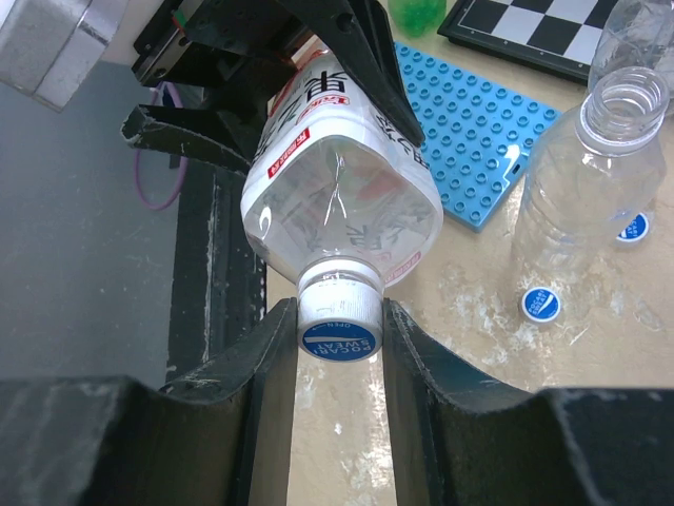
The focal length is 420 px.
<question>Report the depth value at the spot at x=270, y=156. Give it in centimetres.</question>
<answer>17.6 centimetres.</answer>
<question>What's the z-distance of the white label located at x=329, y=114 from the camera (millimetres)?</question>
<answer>160 millimetres.</answer>
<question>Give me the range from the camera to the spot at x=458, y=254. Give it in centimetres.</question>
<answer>37.4 centimetres.</answer>
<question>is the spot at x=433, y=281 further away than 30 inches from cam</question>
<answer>No.</answer>
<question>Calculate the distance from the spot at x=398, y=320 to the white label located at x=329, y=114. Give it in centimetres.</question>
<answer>8.7 centimetres.</answer>
